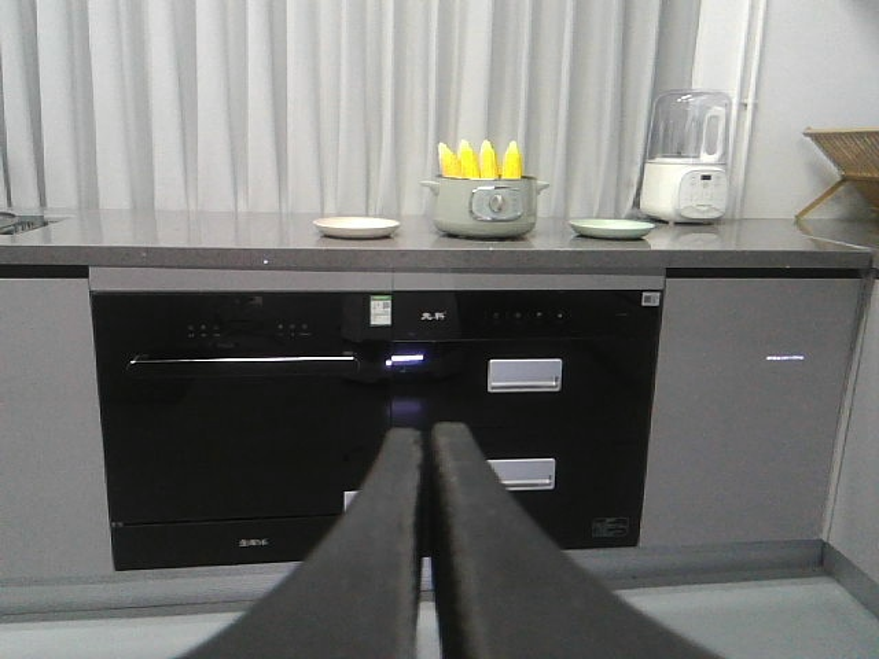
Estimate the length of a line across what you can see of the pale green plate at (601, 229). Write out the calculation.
Real size ≈ 18.5 cm
Edges: (572, 229), (654, 229)
Size in the image = 654 - 572 = 82 px
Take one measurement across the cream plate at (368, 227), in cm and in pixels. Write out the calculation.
Real size ≈ 17.9 cm
Edges: (316, 227), (397, 227)
Size in the image = 397 - 316 = 81 px
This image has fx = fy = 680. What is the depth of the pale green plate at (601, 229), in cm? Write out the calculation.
Distance = focal length * real size / size in the image = 680 * 18.5 / 82 = 153.4 cm
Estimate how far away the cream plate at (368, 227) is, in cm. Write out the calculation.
Distance = focal length * real size / size in the image = 680 * 17.9 / 81 = 150.3 cm
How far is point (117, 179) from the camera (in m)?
1.91
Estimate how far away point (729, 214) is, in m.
2.11
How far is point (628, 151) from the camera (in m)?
2.04
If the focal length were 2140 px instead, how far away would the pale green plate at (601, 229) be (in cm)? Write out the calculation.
Distance = focal length * real size / size in the image = 2140 * 18.5 / 82 = 482.8 cm
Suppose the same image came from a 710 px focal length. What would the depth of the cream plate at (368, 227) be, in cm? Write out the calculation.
Distance = focal length * real size / size in the image = 710 * 17.9 / 81 = 156.9 cm
